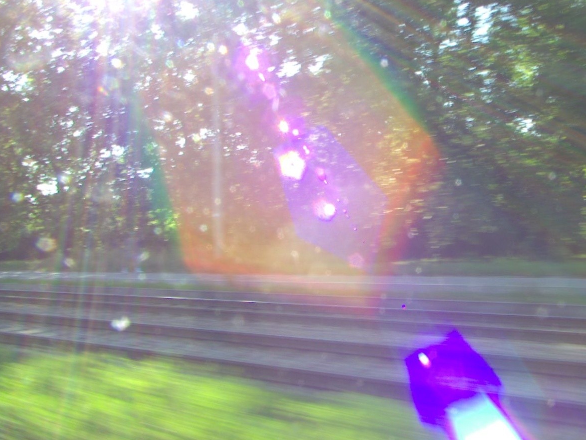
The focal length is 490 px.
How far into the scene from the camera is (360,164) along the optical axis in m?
24.3

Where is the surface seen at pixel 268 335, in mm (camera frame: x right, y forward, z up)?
(-374, 7845, -1763)

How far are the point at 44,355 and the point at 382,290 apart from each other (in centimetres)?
683

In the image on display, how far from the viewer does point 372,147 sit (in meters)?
20.5

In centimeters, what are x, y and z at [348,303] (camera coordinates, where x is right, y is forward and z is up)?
(123, 1065, -177)

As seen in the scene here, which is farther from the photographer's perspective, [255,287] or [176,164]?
[176,164]

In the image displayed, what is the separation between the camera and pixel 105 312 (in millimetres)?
11071

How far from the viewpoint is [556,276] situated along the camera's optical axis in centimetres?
1284

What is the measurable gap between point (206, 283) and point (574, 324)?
1120cm

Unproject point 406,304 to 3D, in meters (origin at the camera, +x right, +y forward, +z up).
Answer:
(2.34, 9.86, -1.68)

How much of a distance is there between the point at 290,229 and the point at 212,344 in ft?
68.3

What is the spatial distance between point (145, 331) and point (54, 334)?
164 cm

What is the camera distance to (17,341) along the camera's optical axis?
7990 mm

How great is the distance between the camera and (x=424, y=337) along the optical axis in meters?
7.08

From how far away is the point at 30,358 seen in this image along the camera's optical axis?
6.20m

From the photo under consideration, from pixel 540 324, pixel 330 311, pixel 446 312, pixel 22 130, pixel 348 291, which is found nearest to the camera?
pixel 540 324

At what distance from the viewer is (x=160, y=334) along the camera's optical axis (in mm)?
8361

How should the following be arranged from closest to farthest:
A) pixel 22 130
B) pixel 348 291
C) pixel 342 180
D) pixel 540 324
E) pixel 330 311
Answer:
pixel 540 324 < pixel 330 311 < pixel 348 291 < pixel 342 180 < pixel 22 130

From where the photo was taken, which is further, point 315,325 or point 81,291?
point 81,291

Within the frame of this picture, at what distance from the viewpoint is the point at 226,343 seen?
7.55 meters

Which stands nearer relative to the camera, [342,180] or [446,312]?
[446,312]

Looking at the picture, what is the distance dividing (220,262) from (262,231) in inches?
835

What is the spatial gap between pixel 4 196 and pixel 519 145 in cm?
3031
